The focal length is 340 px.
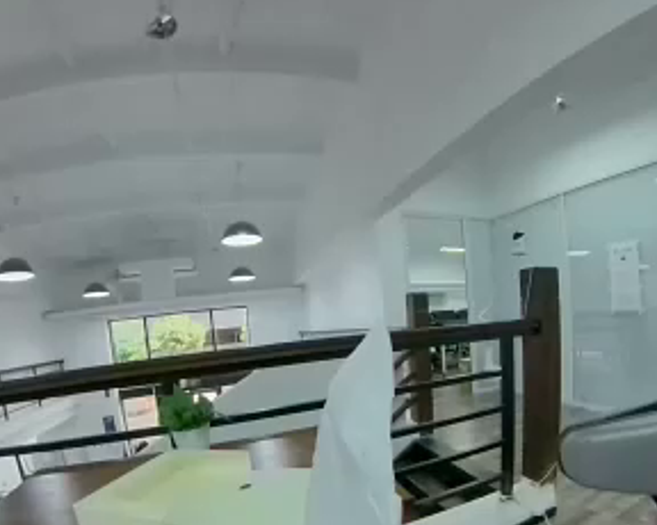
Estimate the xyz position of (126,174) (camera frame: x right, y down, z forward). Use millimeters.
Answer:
(-2606, -1241, 4479)

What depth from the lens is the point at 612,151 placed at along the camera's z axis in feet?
8.755

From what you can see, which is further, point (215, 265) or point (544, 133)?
point (215, 265)

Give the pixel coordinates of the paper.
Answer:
(352, 446)

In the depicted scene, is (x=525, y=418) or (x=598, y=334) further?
(x=598, y=334)

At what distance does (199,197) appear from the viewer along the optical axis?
5408mm

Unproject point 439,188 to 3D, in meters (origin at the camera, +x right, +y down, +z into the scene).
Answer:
(1.317, -0.953, 4.223)

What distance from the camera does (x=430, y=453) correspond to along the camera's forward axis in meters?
2.275

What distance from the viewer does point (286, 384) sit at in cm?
248.8

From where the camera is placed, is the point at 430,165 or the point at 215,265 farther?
the point at 215,265

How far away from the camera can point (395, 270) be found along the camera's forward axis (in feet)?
13.161

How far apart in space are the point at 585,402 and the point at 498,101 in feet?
9.816

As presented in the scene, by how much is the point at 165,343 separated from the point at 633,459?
6.808 m

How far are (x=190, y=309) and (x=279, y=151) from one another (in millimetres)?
3234

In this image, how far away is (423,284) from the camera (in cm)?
430.2

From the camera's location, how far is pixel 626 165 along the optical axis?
2592mm

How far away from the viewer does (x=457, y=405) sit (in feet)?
10.809

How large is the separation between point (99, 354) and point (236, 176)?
12.854 feet
